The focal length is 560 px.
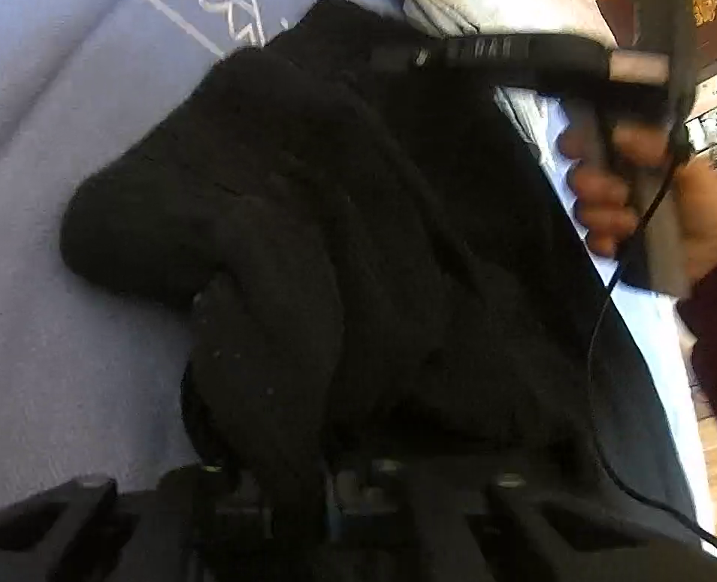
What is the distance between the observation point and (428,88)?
285 millimetres

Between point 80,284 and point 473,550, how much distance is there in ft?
0.419

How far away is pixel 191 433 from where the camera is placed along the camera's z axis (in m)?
0.151

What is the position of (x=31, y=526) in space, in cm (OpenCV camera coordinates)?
(-5.1, 3.8, 7.3)

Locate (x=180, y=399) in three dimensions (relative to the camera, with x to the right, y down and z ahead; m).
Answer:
(-0.052, 0.032, 0.158)

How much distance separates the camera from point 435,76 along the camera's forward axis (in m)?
0.289

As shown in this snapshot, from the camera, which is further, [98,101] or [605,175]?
[605,175]

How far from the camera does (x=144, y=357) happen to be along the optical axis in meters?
0.154

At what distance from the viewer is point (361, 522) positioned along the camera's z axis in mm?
95

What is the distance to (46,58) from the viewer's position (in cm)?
16.5

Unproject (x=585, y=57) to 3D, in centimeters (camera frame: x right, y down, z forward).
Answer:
(12.7, -12.9, 27.4)

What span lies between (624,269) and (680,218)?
5.3cm

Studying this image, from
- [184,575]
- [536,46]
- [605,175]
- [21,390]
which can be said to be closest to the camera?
[184,575]

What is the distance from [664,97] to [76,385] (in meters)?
0.313

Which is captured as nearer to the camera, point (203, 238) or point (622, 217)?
point (203, 238)

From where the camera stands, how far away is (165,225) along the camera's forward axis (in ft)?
0.471

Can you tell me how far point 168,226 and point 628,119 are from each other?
10.85 inches

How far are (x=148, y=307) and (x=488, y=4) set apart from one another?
55.0 centimetres

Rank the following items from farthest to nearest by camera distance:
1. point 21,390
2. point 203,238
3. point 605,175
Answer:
point 605,175 > point 203,238 > point 21,390

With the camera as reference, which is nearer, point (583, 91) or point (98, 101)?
point (98, 101)

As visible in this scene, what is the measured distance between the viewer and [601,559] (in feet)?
0.216

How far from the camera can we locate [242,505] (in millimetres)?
92

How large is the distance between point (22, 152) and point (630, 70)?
11.63 inches
